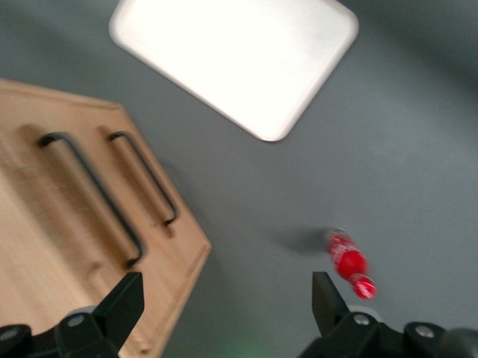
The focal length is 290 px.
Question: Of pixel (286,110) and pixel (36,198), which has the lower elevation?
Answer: pixel (286,110)

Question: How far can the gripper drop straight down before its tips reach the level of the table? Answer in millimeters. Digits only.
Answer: 422

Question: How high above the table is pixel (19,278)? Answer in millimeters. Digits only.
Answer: 353

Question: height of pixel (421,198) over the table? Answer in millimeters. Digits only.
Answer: 0

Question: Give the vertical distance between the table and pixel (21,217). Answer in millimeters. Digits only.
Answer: 339

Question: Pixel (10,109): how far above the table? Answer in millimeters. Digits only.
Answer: 280

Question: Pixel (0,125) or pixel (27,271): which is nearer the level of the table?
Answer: pixel (0,125)

